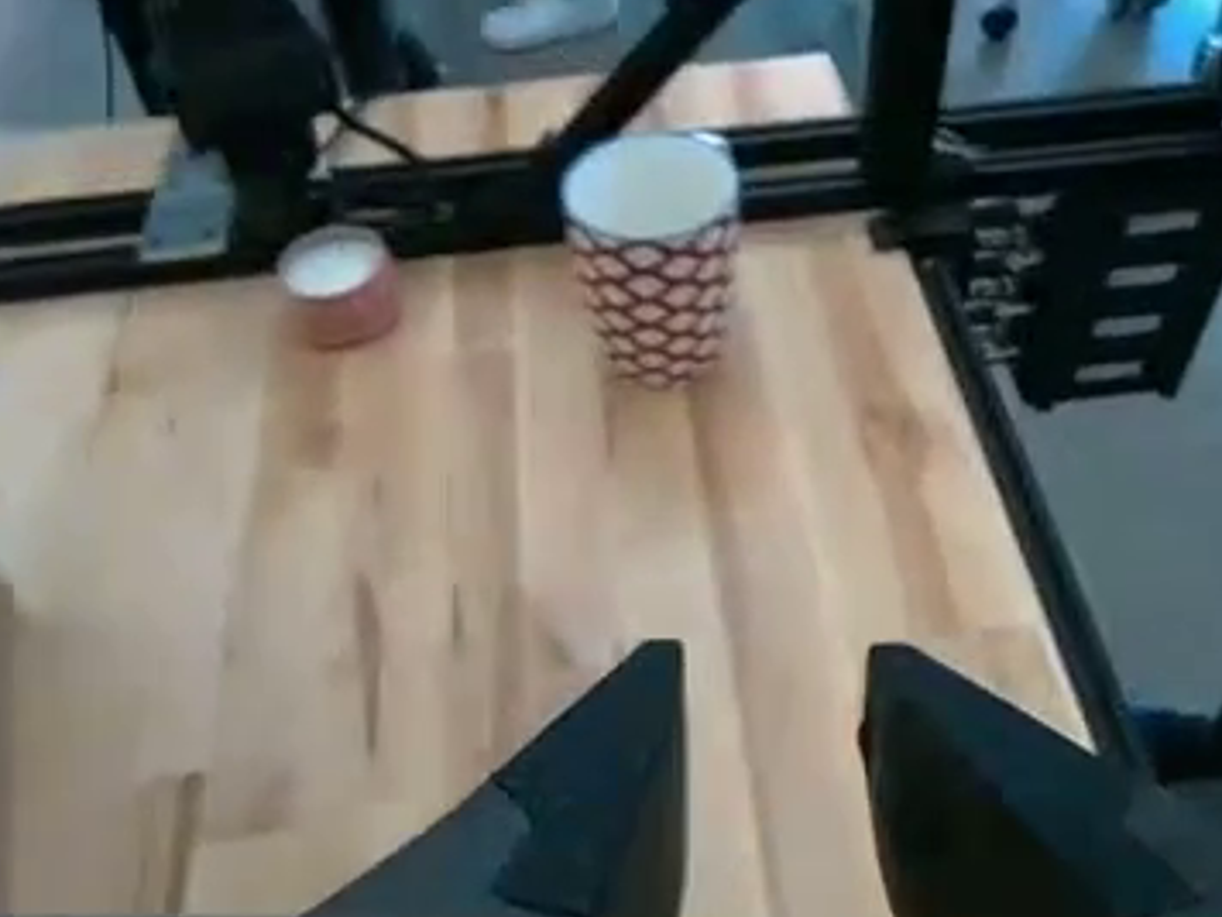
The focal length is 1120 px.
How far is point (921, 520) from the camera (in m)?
0.526
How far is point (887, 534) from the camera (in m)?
0.522
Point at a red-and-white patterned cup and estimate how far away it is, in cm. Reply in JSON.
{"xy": [653, 183], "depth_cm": 55.3}
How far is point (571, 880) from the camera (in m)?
0.061
